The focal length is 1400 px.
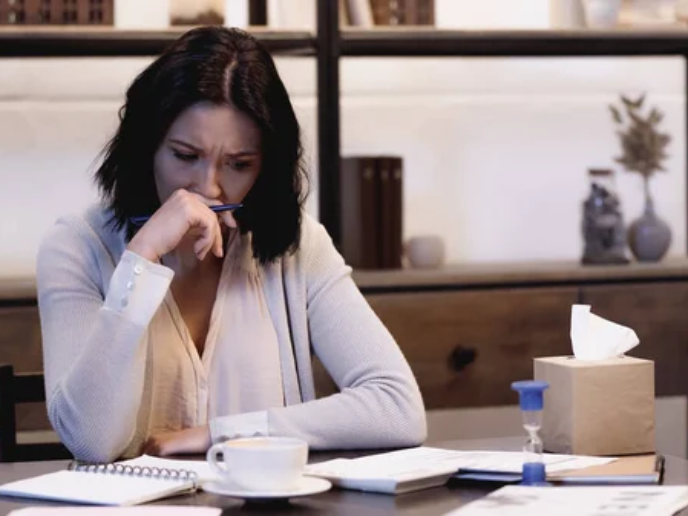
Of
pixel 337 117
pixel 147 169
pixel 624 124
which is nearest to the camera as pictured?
pixel 147 169

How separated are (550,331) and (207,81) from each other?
1.30 meters

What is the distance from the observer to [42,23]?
291 cm

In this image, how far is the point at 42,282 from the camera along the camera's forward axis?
1907 mm

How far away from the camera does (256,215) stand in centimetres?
206

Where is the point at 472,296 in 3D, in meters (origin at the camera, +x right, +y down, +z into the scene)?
(0.28, 0.08, 3.00)

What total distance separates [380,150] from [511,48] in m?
0.51

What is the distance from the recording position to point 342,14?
10.1ft

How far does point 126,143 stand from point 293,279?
0.31 m

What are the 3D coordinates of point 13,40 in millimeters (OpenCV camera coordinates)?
(-673, -443, 2862)

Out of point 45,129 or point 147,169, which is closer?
point 147,169

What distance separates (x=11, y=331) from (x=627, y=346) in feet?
5.08

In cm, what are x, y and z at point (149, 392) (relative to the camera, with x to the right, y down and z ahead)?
(-27, 18, 193)

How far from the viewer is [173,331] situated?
1976 millimetres

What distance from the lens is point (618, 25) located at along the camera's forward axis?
317cm

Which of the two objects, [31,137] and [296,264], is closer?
[296,264]

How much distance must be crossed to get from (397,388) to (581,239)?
1.70 meters

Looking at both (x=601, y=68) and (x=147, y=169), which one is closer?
(x=147, y=169)

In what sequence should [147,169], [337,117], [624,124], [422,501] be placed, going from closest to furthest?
[422,501] < [147,169] < [337,117] < [624,124]

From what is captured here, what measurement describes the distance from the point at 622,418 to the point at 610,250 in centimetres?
171

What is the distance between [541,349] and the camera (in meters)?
3.03

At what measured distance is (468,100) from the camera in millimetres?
3538

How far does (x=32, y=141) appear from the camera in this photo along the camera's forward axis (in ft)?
10.8
